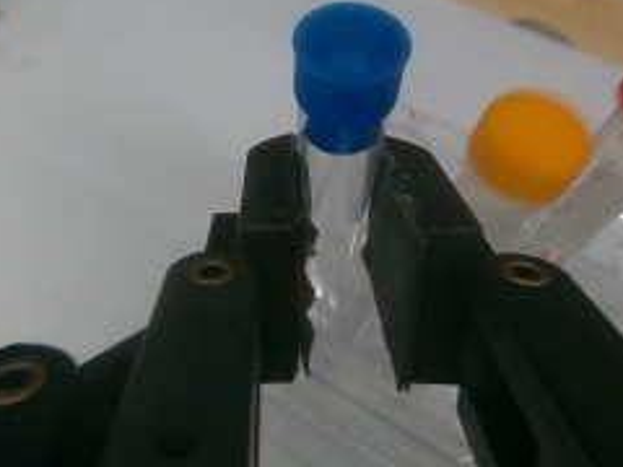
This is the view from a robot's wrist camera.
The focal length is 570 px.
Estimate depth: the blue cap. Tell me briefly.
Roughly 6.6 cm from the viewpoint.
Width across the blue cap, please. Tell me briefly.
roughly 1.2 cm
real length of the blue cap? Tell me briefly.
I make the blue cap about 1.9 cm.
